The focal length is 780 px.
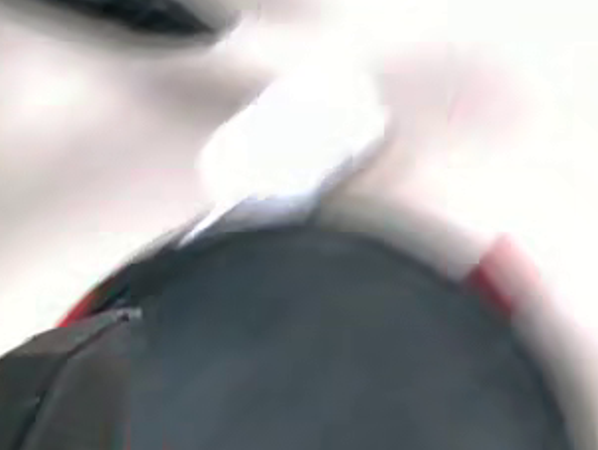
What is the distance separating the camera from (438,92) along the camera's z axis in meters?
0.336

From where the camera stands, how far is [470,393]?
240 millimetres

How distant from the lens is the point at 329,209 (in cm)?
29.7

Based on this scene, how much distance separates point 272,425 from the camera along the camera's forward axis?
0.786 feet

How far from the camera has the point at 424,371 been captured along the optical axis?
245mm

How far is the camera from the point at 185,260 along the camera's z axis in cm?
28.0

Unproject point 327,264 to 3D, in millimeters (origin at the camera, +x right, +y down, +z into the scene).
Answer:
(10, 14, 272)

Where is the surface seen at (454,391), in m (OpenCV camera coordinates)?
(0.048, 0.052, 0.241)

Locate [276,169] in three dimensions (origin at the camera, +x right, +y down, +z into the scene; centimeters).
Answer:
(-0.9, -2.2, 31.3)

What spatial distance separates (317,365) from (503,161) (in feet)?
0.383

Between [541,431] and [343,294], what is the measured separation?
0.077m

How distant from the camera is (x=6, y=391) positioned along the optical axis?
0.240 ft

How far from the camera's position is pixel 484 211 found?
291 mm

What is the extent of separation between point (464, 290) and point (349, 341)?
4.4cm

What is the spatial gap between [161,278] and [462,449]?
118 millimetres

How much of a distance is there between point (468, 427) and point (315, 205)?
105 millimetres

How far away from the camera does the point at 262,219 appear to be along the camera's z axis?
291mm

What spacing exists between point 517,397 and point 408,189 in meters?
0.096
